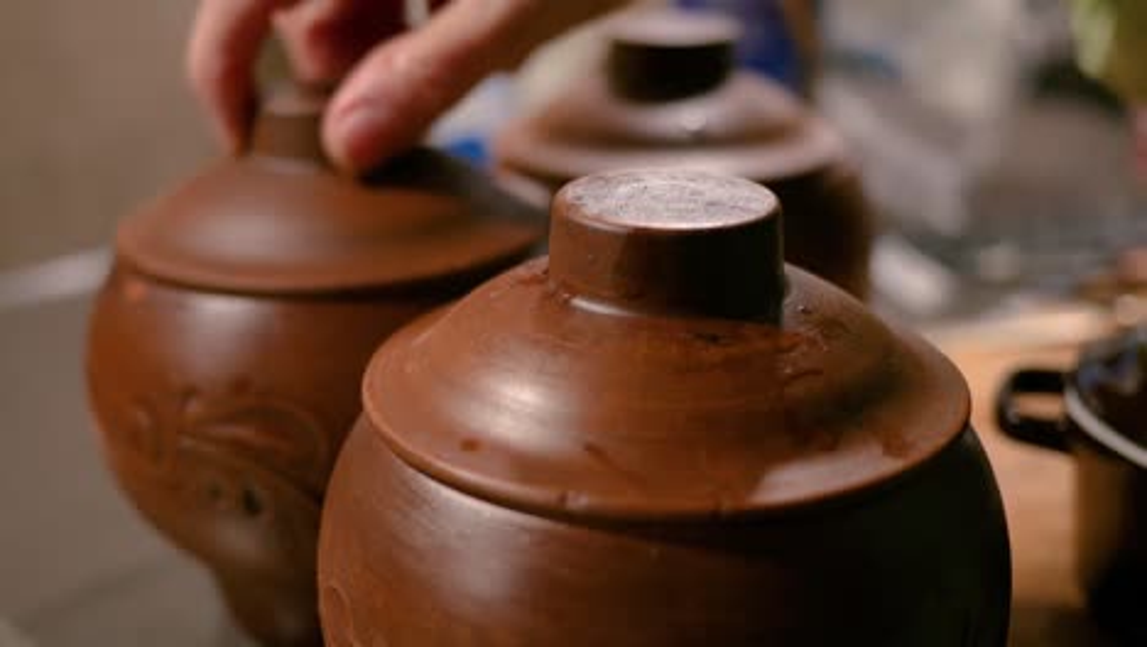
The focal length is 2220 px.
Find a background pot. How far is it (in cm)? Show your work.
Location: (702, 128)
Endpoints: (569, 89), (868, 207)
Size in the image = sqrt((868 - 569)^2 + (207 - 89)^2) = 321 px
Real size ≈ 9.7 cm
Depth = focal length * real size / size in the image = 2220 * 9.7 / 321 = 67.1 cm
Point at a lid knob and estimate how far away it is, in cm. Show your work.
Location: (670, 243)
Endpoints: (552, 229), (783, 261)
Size in the image = sqrt((783 - 552)^2 + (261 - 229)^2) = 233 px
Real size ≈ 4.7 cm
Depth = focal length * real size / size in the image = 2220 * 4.7 / 233 = 44.8 cm
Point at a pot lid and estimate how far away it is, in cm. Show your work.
Location: (662, 366)
Endpoints: (373, 366), (957, 371)
Size in the image = sqrt((957 - 373)^2 + (371 - 366)^2) = 584 px
Real size ≈ 11.7 cm
Depth = focal length * real size / size in the image = 2220 * 11.7 / 584 = 44.5 cm
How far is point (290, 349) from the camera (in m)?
0.546
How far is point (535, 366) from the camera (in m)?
0.443
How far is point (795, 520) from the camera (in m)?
0.423
